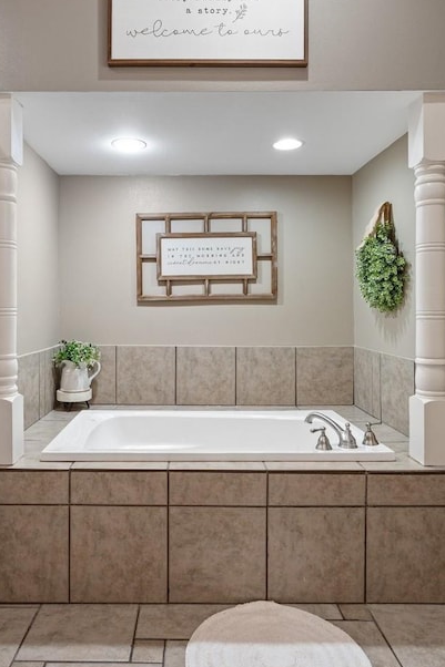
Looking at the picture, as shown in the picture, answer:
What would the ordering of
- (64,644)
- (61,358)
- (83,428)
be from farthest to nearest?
(61,358), (83,428), (64,644)

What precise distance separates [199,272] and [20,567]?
1.89 m

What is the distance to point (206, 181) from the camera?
11.8ft

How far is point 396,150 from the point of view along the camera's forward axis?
116 inches

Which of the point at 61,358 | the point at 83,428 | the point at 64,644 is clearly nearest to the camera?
the point at 64,644

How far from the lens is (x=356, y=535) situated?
234 cm

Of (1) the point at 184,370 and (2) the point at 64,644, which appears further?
(1) the point at 184,370

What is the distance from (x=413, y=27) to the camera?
2.28 meters

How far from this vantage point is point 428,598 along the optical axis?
93.5 inches

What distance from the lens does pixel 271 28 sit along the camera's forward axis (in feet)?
7.29

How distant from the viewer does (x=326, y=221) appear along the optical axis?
3.66m

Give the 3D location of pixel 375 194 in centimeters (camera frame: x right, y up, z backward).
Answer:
(79, 73, -325)

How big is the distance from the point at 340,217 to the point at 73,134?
1672 millimetres

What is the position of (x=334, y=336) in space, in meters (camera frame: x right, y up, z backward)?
(0.65, -0.01, -3.69)

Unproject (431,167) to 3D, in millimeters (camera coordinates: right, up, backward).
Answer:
(778, 625, -2349)

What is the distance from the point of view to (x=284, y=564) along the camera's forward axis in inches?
92.3

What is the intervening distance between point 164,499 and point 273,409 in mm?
1314

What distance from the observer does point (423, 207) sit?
2.38 meters

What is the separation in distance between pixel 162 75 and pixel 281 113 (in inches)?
20.5

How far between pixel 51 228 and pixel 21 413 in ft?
4.45

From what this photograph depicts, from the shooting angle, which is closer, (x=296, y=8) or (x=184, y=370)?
(x=296, y=8)

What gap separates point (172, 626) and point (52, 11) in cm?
223

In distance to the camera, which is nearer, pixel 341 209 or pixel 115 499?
pixel 115 499
